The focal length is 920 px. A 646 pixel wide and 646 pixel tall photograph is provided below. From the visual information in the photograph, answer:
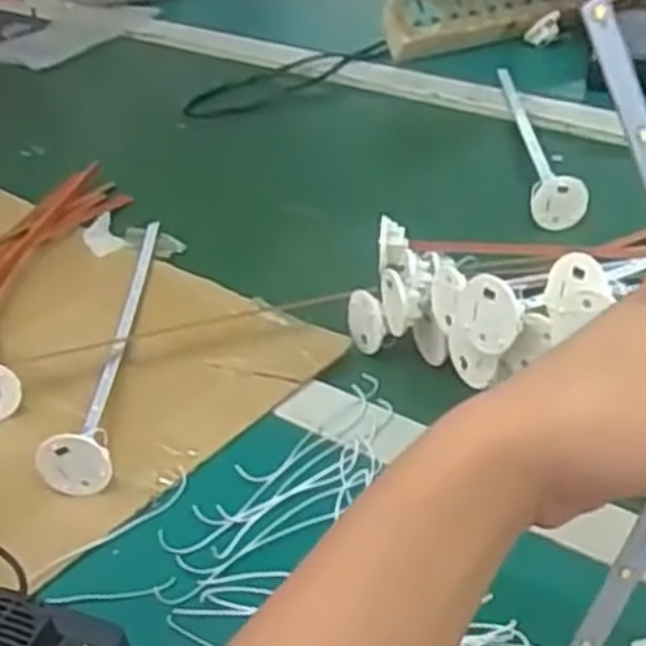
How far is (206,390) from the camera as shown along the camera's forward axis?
55.4 centimetres

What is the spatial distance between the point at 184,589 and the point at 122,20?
97.3 centimetres

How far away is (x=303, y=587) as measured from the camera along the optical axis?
269mm

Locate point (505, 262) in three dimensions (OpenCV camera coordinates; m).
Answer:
(0.121, -0.037, 0.634)

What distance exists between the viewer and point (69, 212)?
75.1cm

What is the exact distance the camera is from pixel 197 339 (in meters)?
0.598

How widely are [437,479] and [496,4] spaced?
85.2 centimetres

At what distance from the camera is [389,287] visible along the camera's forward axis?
570 mm

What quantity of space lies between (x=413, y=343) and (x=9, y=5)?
98.7 centimetres

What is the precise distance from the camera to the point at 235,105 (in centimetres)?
99.1

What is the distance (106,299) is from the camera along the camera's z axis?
2.258 feet

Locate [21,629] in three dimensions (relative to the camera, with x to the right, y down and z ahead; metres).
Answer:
(-0.127, 0.129, 0.369)

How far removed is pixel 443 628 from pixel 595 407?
79mm

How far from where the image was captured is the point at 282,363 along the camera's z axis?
1.892ft

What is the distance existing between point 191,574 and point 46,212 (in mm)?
398

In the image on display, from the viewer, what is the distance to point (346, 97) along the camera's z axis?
3.266 feet

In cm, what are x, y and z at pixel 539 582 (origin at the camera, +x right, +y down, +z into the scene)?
(10.3, 12.3, 42.7)

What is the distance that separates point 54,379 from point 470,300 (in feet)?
0.894
